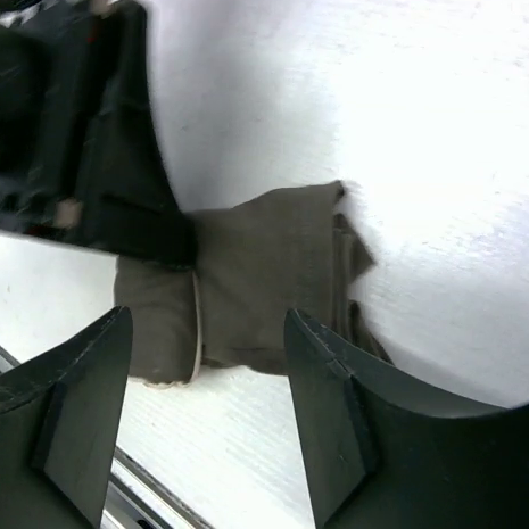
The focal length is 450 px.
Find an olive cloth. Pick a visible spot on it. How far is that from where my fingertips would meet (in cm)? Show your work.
Where the fingertips would meet: at (199, 311), depth ≈ 14.9 cm
Olive cloth: at (277, 253), depth ≈ 21.0 cm
Ahead = object depth - fingertip depth = 21.0 - 14.9 = 6.1 cm
Right of the fingertips ≈ 3.5 cm
Down from the fingertips ≈ -1.9 cm
Total distance = sqrt(ahead^2 + right^2 + down^2) = sqrt(6.1^2 + 3.5^2 + (-1.9)^2) = 7.3 cm
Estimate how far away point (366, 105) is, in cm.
20.4
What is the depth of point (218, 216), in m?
0.226
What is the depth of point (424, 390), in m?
0.079
